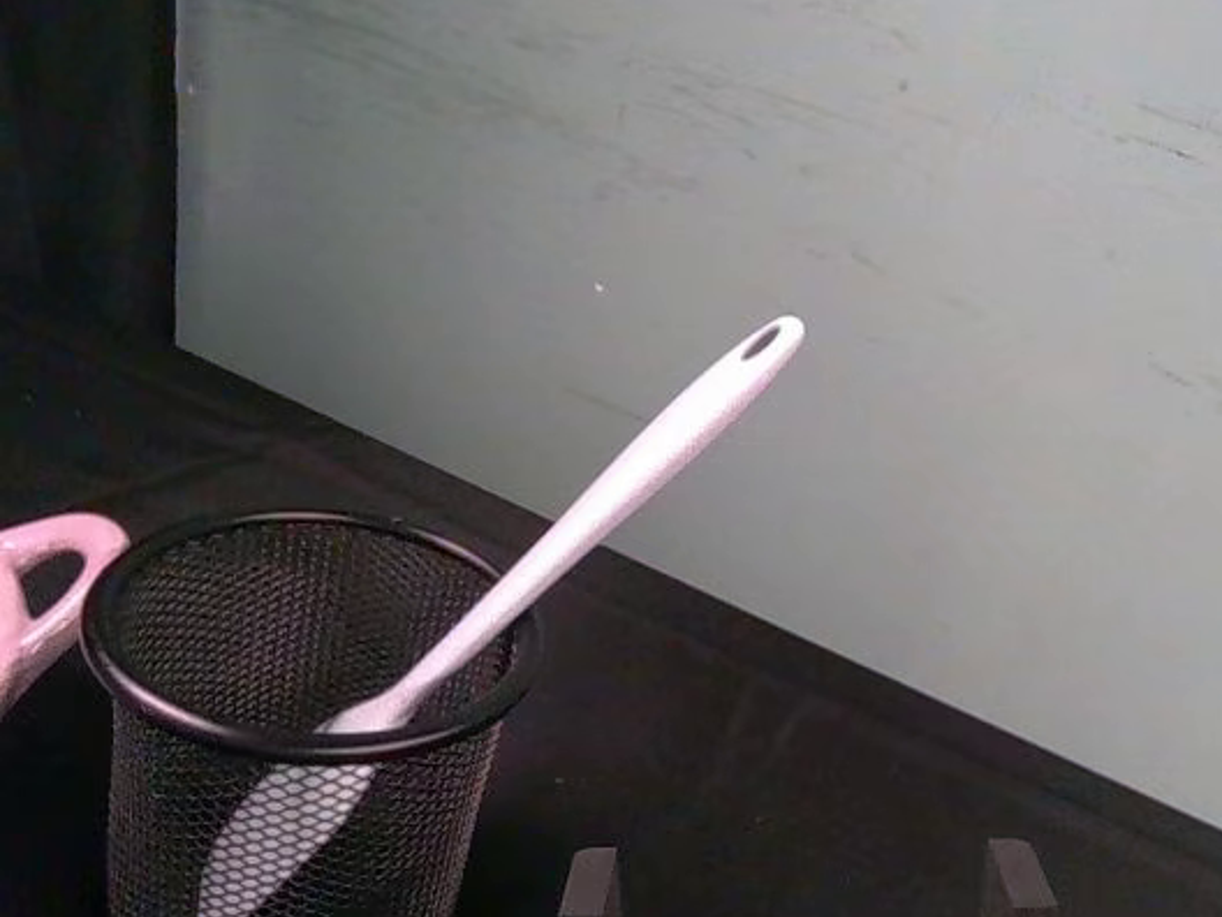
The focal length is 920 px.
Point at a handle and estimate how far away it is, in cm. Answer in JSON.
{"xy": [744, 373], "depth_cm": 20.5}
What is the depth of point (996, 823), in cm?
37.2
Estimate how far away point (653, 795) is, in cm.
33.2
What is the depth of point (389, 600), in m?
0.244
